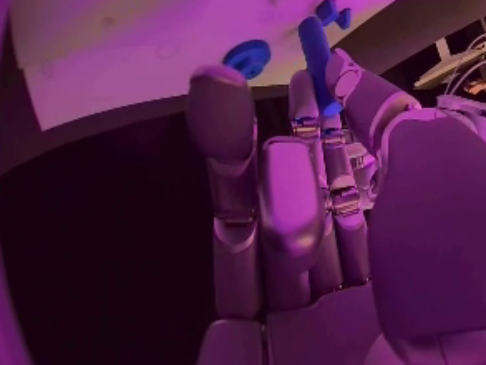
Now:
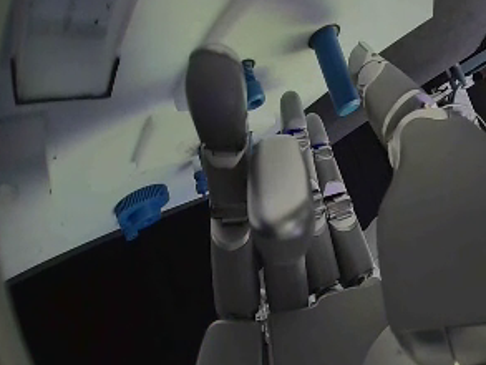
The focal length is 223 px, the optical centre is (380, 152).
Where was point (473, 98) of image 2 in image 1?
out of view
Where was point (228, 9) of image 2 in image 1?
out of view
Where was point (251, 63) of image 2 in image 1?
out of view
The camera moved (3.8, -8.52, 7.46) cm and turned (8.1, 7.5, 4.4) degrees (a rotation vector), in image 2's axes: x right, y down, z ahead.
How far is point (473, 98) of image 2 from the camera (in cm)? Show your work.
In image 1: out of view, so can't triangulate
Estimated depth ~ 140.9 cm
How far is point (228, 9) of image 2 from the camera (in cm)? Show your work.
In image 1: out of view, so can't triangulate
Estimated depth ~ 7.2 cm
